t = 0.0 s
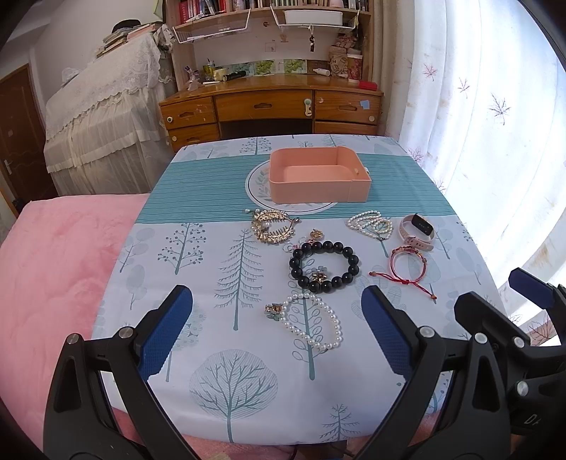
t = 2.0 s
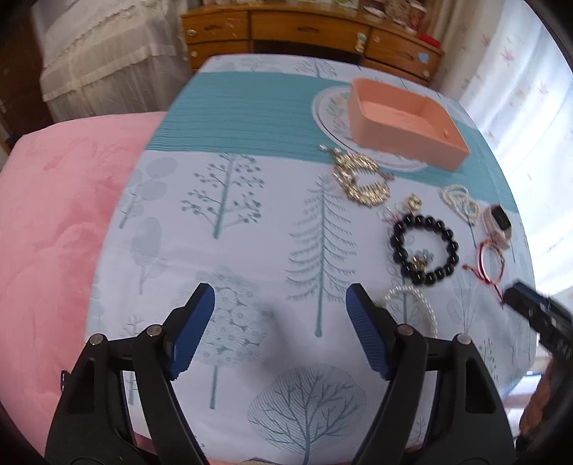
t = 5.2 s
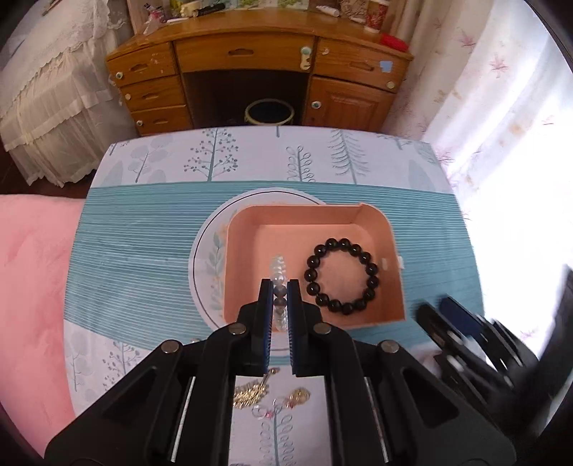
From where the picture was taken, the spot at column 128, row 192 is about 28 centimetres away.
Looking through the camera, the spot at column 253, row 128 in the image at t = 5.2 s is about 34 centimetres away.
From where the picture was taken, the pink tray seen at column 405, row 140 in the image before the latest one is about 23 centimetres away.
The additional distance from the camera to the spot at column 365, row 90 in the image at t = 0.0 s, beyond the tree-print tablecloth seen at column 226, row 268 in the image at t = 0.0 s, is 54 centimetres.
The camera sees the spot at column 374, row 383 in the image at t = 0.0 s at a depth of 17 centimetres.
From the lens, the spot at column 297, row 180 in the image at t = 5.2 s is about 30 centimetres away.
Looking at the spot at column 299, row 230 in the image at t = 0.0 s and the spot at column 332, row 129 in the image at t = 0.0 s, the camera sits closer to the spot at column 299, row 230 in the image at t = 0.0 s.
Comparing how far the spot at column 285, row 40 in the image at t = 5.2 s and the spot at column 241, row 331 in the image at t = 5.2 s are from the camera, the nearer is the spot at column 241, row 331 in the image at t = 5.2 s.
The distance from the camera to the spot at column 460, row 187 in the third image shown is 40 centimetres.
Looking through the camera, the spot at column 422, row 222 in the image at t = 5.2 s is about 28 centimetres away.
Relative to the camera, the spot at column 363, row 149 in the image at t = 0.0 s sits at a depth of 53 centimetres.
